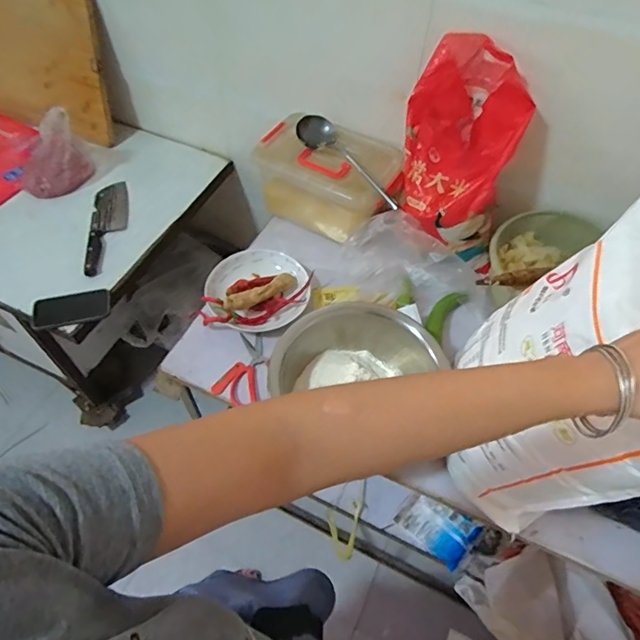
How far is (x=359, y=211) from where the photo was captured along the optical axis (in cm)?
95.9

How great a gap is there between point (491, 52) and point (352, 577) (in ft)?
4.280

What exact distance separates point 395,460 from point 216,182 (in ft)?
3.446

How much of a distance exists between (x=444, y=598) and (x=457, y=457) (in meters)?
0.831

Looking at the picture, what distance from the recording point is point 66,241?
3.737ft

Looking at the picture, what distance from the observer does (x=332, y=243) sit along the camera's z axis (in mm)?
1012

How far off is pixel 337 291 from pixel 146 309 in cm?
67.5

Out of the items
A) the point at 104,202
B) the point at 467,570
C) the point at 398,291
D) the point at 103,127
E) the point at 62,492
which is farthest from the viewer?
the point at 103,127

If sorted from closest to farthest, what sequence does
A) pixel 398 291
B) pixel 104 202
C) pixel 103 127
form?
1. pixel 398 291
2. pixel 104 202
3. pixel 103 127

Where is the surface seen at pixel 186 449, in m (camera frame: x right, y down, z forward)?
(-0.086, 0.084, 0.309)

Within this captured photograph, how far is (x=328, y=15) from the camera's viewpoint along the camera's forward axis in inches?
51.48

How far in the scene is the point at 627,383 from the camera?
12.52 inches

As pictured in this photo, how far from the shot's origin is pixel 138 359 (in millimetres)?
2013

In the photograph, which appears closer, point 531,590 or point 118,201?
point 531,590

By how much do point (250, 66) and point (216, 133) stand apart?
0.777ft

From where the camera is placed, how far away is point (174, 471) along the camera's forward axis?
0.298 metres

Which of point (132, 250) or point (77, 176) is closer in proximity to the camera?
point (132, 250)

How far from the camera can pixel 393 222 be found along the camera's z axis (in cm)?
89.9

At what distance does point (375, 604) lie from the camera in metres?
1.323

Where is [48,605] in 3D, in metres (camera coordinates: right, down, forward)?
(-0.114, 0.120, 0.201)

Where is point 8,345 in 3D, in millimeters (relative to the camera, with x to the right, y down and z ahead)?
(-958, 78, 1469)

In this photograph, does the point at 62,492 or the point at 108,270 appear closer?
the point at 62,492

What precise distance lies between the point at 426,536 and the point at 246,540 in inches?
21.15
